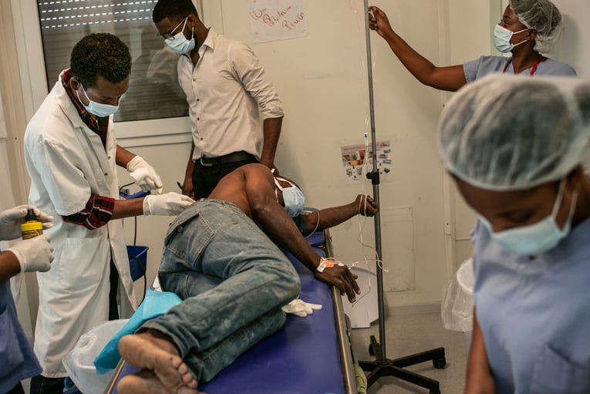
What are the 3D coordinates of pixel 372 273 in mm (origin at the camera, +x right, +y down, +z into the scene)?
(430, 423, 3225)

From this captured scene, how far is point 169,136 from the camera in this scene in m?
3.12

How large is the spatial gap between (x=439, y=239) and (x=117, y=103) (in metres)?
2.02

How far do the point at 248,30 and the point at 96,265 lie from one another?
1552mm

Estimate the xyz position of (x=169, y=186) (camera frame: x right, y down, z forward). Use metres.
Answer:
(-0.70, -0.06, 3.17)

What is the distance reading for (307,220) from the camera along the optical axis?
8.64ft

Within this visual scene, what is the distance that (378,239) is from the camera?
2512 millimetres

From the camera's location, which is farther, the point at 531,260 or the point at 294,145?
the point at 294,145

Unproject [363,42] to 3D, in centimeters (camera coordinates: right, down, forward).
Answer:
(37, -83, 308)

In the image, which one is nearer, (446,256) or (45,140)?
(45,140)

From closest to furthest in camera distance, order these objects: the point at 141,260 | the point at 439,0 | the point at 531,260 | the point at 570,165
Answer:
the point at 570,165
the point at 531,260
the point at 141,260
the point at 439,0

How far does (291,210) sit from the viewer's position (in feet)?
7.96

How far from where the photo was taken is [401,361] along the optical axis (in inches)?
102

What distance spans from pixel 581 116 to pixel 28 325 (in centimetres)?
294

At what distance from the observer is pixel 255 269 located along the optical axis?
1.66m

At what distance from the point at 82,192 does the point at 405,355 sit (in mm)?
1702

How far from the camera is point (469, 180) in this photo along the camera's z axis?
32.9 inches

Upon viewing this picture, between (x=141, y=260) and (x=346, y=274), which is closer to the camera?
(x=346, y=274)

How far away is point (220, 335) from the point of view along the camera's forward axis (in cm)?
147

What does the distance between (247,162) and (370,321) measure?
43.2 inches

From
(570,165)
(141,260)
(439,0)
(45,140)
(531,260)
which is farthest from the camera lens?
(439,0)

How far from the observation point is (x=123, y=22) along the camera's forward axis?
9.89ft

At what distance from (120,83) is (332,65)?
4.67 ft
